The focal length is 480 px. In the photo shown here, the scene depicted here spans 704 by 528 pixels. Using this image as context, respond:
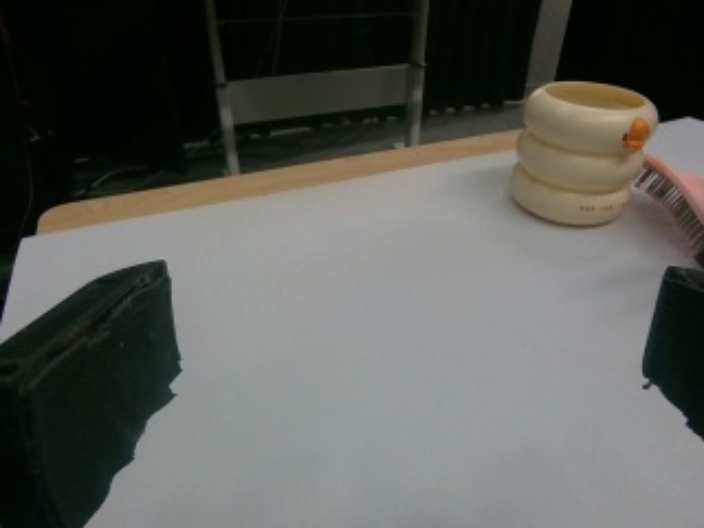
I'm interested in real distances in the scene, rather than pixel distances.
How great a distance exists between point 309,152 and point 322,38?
0.469 m

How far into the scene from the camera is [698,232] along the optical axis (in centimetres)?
36.1

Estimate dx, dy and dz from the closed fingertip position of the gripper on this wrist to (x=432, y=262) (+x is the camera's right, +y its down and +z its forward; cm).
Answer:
(4.7, -0.7, 24.4)

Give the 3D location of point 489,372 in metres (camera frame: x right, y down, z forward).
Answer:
(0.078, 0.062, 0.268)

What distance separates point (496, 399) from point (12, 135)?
1450mm

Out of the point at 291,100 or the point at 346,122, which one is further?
the point at 346,122

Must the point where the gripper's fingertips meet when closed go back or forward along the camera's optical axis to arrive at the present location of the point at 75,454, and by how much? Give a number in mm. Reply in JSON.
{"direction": "back", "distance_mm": 48}

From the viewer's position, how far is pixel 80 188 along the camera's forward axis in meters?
1.812

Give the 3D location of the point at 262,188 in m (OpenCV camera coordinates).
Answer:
(-0.091, -0.078, 0.492)

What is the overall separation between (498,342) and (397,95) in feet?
5.725

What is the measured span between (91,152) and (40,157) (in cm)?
36.3

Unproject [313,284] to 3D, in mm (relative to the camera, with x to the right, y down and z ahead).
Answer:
(-27, 15, 333)

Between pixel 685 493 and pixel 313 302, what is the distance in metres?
0.221

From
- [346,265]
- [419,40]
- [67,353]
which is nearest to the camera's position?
[67,353]

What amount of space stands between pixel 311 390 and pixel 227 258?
14.4cm

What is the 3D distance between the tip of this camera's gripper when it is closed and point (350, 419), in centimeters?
14.9

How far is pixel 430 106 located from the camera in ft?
8.131

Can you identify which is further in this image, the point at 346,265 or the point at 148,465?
the point at 346,265

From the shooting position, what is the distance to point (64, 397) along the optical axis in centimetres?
6.2

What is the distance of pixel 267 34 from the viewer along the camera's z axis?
1.809 metres

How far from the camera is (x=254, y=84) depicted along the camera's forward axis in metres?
1.653

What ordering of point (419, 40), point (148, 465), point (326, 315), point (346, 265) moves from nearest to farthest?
point (148, 465) → point (326, 315) → point (346, 265) → point (419, 40)

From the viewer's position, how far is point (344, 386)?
0.260 m

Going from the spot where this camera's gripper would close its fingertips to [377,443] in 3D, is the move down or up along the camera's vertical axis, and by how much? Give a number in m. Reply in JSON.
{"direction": "down", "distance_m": 0.080}

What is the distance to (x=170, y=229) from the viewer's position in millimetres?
393

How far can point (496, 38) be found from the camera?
2388 millimetres

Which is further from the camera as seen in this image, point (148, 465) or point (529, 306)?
point (529, 306)
